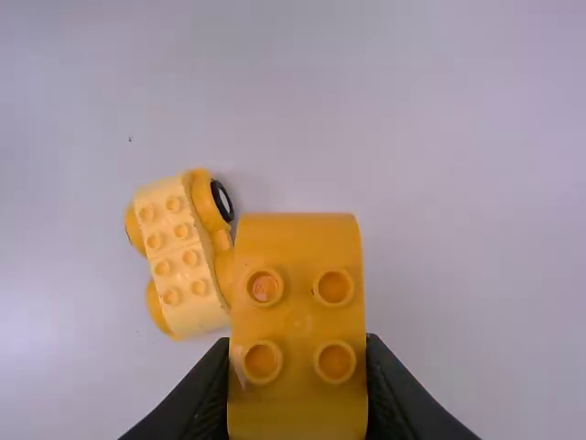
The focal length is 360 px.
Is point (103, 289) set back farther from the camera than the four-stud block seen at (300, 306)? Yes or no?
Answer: yes
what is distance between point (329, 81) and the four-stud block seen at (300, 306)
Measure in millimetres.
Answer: roughly 191 millimetres
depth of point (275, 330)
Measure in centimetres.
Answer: I'd estimate 8.1 centimetres.
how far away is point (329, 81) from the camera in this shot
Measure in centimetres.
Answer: It's 23.5 centimetres away.
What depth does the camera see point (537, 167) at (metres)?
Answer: Looks like 0.213 metres.
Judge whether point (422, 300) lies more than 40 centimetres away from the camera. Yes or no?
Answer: no
